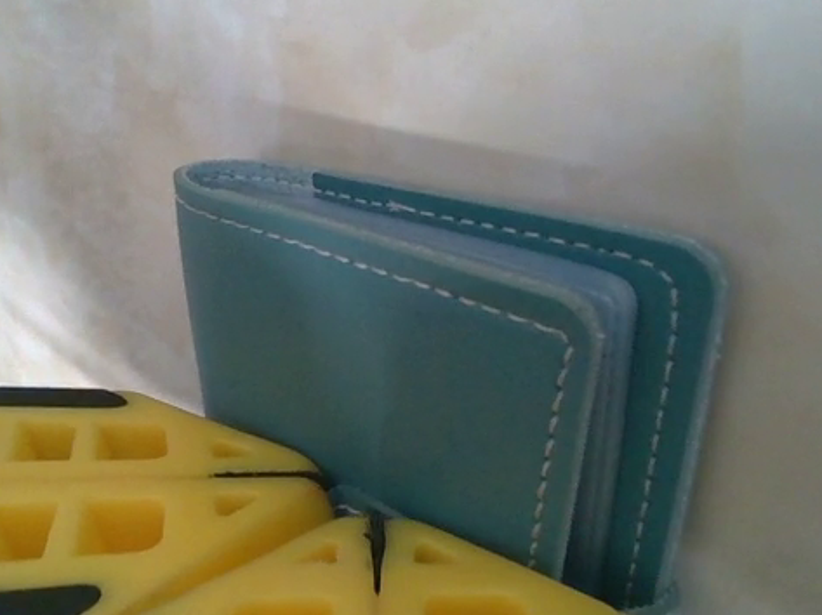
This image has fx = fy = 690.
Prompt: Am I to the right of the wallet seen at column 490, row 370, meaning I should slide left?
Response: No

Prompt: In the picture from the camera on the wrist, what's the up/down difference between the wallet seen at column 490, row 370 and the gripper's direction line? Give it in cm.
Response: Up by 3.3 centimetres

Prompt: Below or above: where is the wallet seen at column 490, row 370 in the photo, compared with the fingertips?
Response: Above

